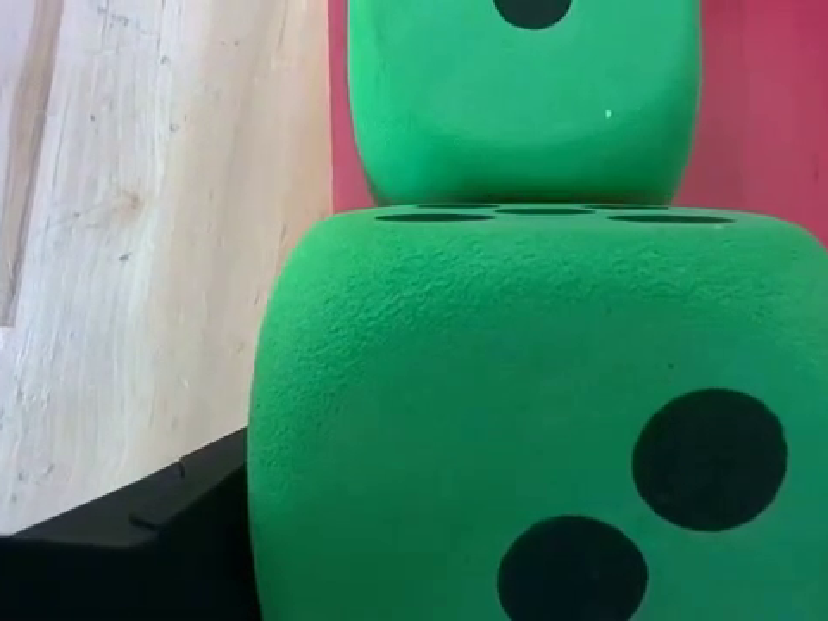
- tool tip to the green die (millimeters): 49
